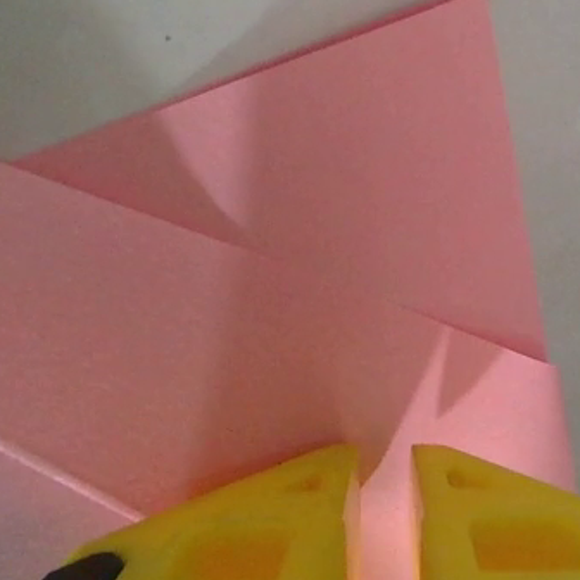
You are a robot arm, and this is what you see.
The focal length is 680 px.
In camera coordinates, the pink paper sheet at (154, 358) has a depth of 0.077m.
On the wrist cam picture, the pink paper sheet at (154, 358) is away from where the fingers aim, vertically, by 0.025m up.
Laterally, the pink paper sheet at (154, 358) lies away from the gripper tips by 0.026m left.
